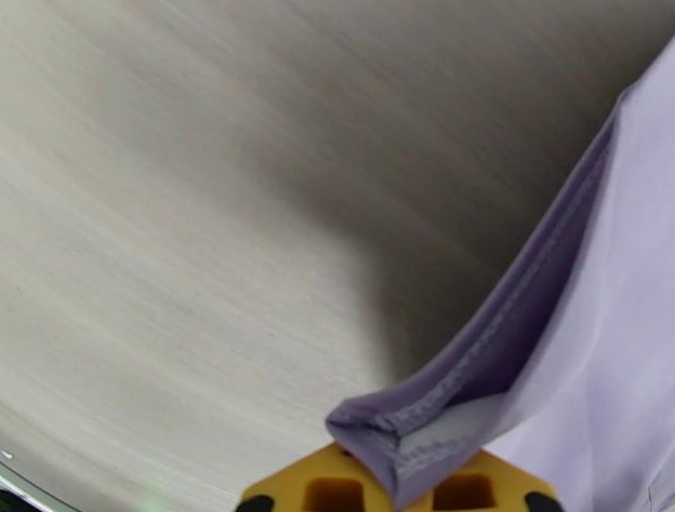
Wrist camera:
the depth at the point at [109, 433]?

Roughly 15.2 cm.

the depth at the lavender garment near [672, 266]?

Roughly 13.2 cm.

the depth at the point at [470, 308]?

Roughly 14.9 cm.

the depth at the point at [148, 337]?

Roughly 13.8 cm.

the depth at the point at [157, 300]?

Roughly 13.3 cm.

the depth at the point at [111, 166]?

Roughly 11.6 cm.

